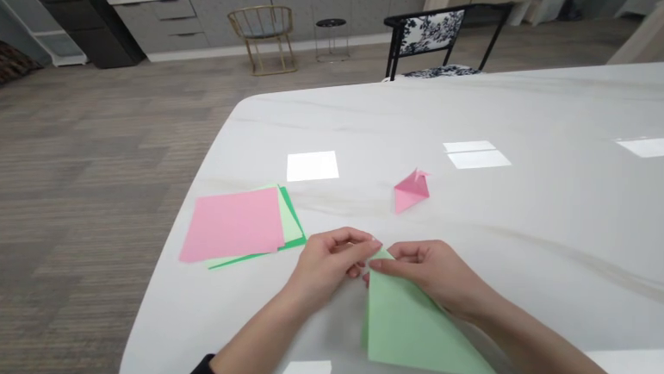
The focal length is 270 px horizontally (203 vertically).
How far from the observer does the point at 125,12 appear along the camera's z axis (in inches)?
100.60

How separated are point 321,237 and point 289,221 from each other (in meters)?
0.12

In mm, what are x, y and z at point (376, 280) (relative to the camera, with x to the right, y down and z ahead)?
(47, 131, 320)

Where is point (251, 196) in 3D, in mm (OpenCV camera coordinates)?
(-145, 21, 488)

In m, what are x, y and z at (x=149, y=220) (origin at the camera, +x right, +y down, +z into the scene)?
(-0.861, 0.207, 1.267)

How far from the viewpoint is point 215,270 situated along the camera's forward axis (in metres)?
0.40

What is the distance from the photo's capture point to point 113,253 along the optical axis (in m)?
1.17

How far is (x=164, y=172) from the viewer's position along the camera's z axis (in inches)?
59.19

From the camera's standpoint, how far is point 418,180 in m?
0.45

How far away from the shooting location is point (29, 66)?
2.95m

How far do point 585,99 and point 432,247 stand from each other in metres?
2.47

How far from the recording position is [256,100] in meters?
0.71

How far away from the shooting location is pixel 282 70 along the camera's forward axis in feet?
8.43

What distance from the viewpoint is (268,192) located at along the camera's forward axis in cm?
49.3

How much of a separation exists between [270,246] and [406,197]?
238 millimetres
